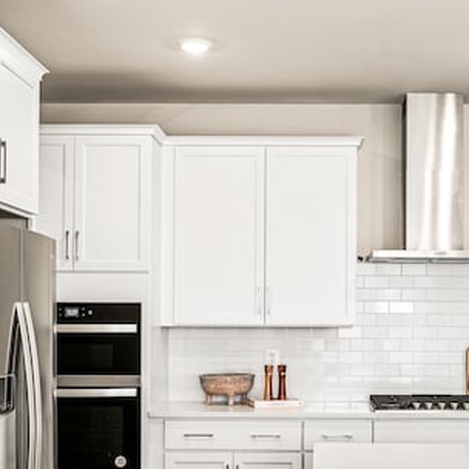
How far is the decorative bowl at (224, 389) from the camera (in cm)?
506.6
